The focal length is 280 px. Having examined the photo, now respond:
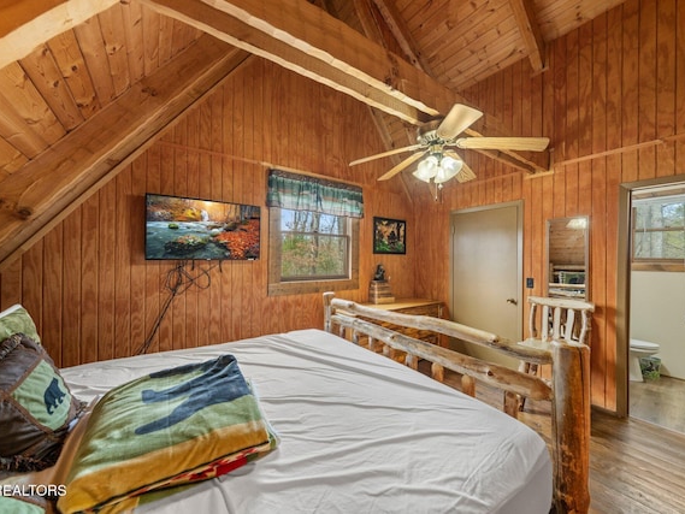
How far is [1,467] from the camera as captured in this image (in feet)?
2.50

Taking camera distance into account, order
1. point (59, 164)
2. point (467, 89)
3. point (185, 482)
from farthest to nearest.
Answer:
1. point (467, 89)
2. point (59, 164)
3. point (185, 482)

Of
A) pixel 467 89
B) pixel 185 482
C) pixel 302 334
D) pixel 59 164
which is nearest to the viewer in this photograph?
pixel 185 482

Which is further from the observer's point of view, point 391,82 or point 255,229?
point 255,229

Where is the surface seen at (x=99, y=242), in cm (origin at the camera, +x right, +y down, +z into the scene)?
(-194, -12, 226)

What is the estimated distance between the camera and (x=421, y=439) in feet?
3.11

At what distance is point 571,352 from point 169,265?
2.83 meters

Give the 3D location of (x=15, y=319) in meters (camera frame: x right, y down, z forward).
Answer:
(-1.28, 0.24, 1.11)

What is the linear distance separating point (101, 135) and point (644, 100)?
13.1ft

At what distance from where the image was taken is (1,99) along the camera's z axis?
3.46ft

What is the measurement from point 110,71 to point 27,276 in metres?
1.65

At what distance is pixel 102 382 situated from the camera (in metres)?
1.37

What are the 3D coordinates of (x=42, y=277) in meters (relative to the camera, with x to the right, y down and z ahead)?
(-2.20, 0.15, 2.09)

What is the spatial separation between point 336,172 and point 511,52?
7.68 feet

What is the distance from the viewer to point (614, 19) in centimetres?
254

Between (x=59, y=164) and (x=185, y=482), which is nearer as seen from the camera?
(x=185, y=482)

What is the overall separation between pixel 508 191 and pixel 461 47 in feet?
5.87

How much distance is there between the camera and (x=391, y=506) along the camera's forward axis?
72 centimetres

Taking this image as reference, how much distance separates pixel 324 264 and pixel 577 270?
2654mm

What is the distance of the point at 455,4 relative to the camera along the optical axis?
3.02 meters

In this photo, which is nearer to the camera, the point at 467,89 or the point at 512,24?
the point at 512,24

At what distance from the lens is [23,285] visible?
79.8 inches

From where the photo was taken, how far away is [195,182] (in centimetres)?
265
